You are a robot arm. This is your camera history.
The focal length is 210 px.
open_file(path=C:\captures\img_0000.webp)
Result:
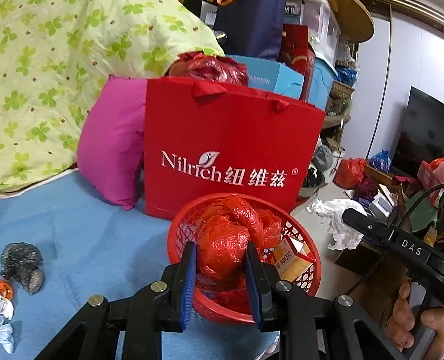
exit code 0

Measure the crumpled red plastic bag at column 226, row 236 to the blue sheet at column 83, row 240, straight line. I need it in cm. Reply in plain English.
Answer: Roughly 42.1 centimetres.
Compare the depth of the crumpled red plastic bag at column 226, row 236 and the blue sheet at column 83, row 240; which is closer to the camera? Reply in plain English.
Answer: It looks like the crumpled red plastic bag is nearer.
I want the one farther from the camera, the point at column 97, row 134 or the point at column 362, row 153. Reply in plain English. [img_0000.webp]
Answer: That's the point at column 362, row 153.
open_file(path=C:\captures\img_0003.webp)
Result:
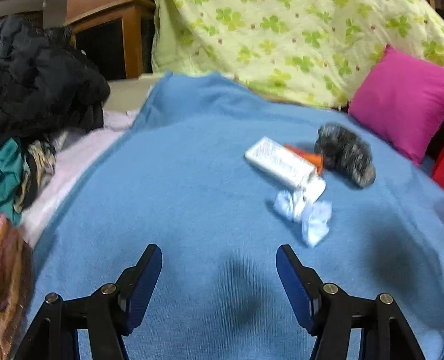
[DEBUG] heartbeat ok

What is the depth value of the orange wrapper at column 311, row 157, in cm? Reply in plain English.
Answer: Around 28.6 centimetres.
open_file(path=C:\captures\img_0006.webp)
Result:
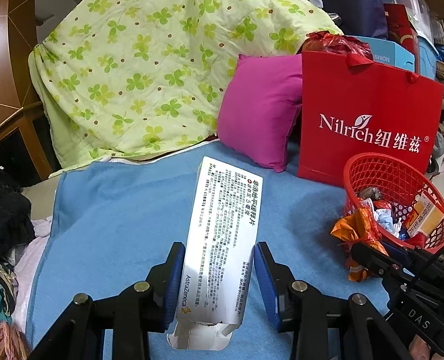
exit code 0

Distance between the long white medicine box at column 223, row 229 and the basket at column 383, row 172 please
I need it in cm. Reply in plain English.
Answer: My estimate is 40.7 centimetres.
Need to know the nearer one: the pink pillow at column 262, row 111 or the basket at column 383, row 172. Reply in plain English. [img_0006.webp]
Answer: The closer one is the basket.
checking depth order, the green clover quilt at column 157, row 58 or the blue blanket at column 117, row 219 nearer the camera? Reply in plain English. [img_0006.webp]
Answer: The blue blanket is nearer.
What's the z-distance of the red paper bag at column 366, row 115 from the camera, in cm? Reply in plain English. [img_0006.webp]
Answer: I'd say 32.2 centimetres.
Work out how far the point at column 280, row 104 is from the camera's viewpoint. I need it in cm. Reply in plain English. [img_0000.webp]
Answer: About 30.7 centimetres from the camera.
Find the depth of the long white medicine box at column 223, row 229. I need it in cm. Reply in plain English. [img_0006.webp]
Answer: It's 11.3 centimetres away.
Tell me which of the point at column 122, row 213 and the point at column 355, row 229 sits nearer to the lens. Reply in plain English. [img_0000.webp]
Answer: I'd say the point at column 355, row 229.
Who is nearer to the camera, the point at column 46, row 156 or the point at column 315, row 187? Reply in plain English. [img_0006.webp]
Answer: That's the point at column 315, row 187.
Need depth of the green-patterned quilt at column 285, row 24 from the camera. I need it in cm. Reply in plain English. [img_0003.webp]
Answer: I'd estimate 71.9 centimetres.
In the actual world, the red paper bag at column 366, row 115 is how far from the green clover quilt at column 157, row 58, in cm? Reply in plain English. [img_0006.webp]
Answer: About 95.5 centimetres, straight-line.
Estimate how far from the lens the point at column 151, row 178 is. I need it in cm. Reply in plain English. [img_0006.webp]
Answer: 66.9 centimetres.
